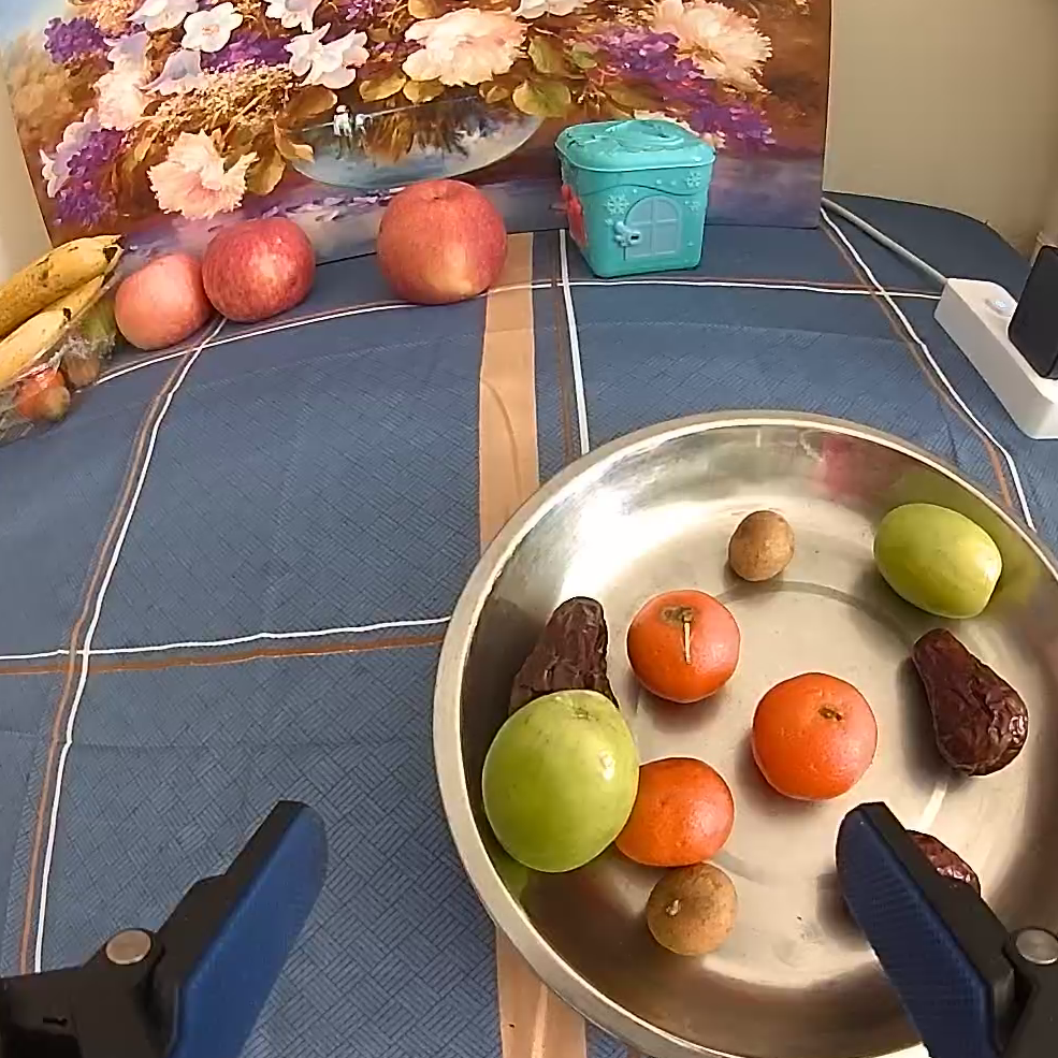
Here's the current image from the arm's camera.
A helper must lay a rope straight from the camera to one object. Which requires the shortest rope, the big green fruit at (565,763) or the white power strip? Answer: the big green fruit
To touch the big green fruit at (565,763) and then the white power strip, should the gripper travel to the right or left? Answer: right
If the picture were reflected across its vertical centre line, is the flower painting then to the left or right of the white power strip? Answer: right
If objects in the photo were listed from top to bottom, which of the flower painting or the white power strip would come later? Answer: the white power strip
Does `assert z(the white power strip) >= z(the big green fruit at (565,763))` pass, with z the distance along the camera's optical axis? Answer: yes
